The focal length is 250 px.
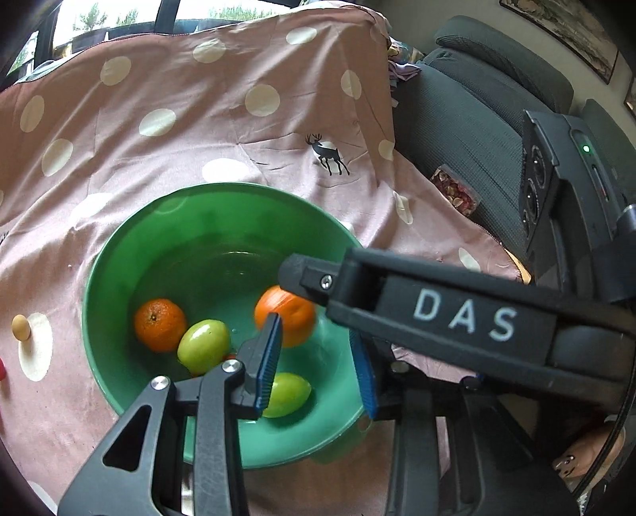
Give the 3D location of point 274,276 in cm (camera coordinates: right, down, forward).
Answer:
(-4.4, 1.6, 23.3)

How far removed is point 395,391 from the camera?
2.71 inches

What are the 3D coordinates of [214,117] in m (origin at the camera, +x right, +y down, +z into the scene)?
(-0.186, -0.254, 0.352)

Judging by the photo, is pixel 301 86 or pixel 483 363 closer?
pixel 483 363

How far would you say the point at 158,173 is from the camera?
26.8cm

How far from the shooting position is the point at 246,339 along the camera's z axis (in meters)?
0.191

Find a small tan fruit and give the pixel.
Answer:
(20, 327)

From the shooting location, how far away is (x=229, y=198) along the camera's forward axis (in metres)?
0.198

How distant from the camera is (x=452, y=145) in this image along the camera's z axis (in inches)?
19.21

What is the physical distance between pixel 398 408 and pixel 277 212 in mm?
185

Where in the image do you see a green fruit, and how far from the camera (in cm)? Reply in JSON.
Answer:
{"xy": [287, 395], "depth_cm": 14.9}

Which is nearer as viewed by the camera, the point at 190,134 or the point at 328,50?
the point at 190,134

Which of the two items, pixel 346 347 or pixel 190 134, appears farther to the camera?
pixel 190 134

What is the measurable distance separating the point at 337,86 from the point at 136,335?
0.512 metres

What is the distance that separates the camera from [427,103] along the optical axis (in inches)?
20.35

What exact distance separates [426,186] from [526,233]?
428 mm

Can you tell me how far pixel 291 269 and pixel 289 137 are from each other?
0.369m

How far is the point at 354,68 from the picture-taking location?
39.7 centimetres

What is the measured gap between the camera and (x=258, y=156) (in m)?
0.363
